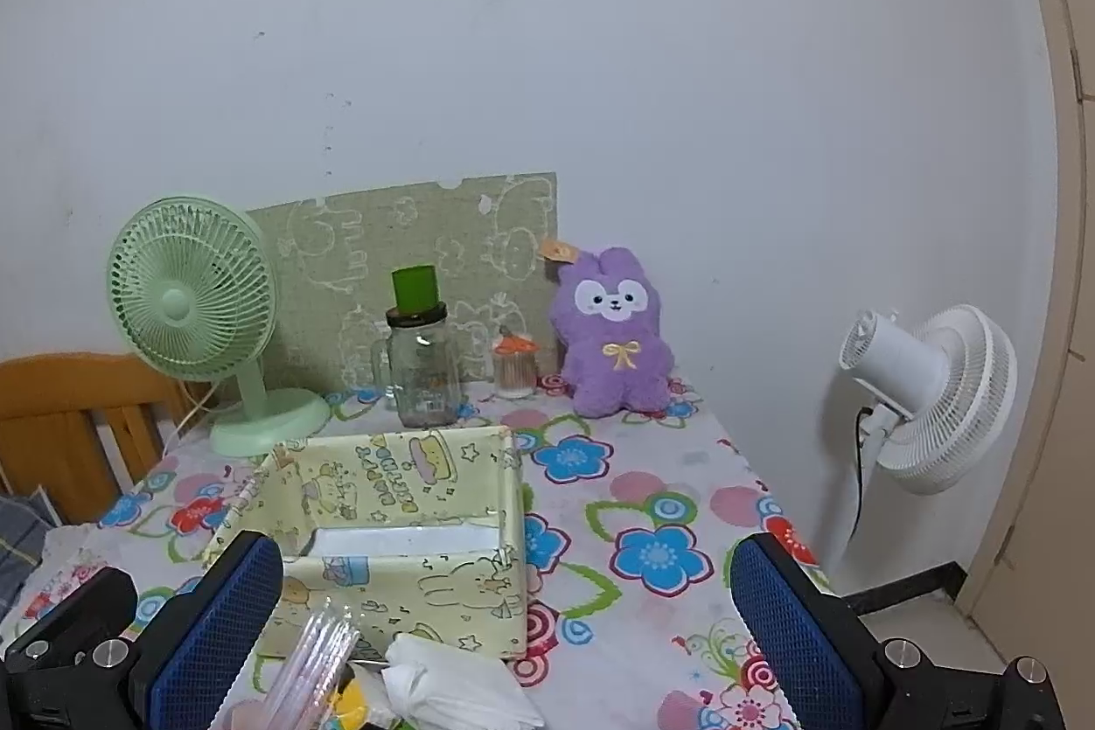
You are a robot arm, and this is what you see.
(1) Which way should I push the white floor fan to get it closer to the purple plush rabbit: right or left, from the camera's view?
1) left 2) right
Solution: 1) left
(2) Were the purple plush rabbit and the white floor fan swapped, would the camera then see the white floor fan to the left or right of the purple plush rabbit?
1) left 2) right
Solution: 1) left
